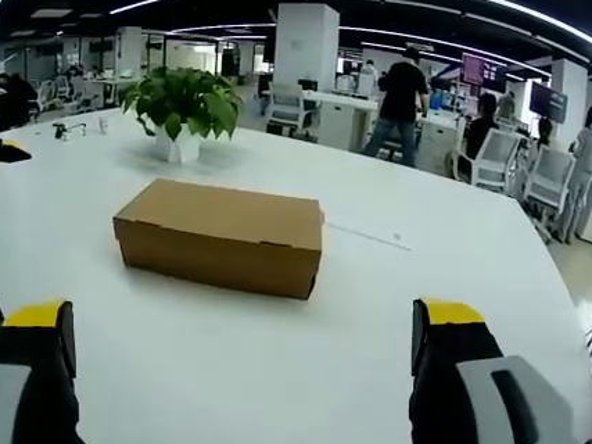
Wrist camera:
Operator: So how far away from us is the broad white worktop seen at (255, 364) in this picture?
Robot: Roughly 31.1 cm from the viewpoint.
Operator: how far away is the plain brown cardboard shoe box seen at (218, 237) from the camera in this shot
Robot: Maybe 36.8 cm.
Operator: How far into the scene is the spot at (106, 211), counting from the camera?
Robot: I'd say 53.0 cm.
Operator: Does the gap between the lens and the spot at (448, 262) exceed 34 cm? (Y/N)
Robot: Y
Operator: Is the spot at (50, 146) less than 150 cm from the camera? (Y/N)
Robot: Y
